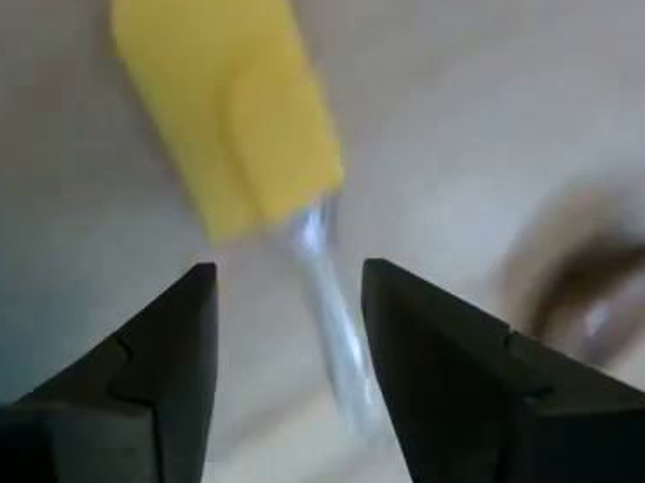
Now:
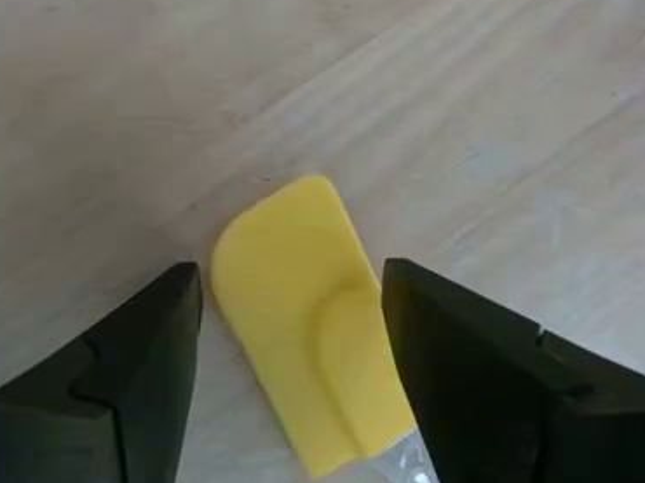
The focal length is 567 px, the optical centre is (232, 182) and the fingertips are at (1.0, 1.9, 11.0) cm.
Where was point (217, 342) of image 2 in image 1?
[111, 81]
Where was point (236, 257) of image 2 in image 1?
[141, 8]
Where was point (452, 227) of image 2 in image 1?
out of view
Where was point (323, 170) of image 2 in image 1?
out of view
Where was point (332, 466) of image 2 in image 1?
[233, 230]
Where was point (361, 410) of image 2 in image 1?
[265, 172]
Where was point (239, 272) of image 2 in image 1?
[144, 26]
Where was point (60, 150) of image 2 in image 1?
out of view
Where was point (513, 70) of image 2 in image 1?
out of view
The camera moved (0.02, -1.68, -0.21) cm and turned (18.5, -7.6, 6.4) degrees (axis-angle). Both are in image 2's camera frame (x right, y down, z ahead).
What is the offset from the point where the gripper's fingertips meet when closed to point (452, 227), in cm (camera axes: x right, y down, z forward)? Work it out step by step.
Match in image 1: out of view, so can't triangulate
Estimated depth: about 11.6 cm
Right of the camera = (x - centre x) * depth / focal length = (452 - 232) * 11.6 / 567 = 4.5 cm
Down from the camera = (y - centre y) * depth / focal length = (227 - 182) * 11.6 / 567 = 0.9 cm
Offset = (right, down, depth) - fingertips = (4.5, 0.9, 11.6) - (1.0, 1.9, 11.0) = (3.5, -1.0, 0.6) cm
Between the fingers? maybe
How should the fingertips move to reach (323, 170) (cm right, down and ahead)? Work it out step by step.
Match in image 1: out of view, so can't triangulate
Estimated depth: about 10.6 cm
Right of the camera = (x - centre x) * depth / focal length = (323 - 232) * 10.6 / 567 = 1.7 cm
Down from the camera = (y - centre y) * depth / focal length = (170 - 182) * 10.6 / 567 = -0.2 cm
Offset = (right, down, depth) - fingertips = (1.7, -0.2, 10.6) - (1.0, 1.9, 11.0) = (0.7, -2.1, -0.4) cm
Between the fingers? no
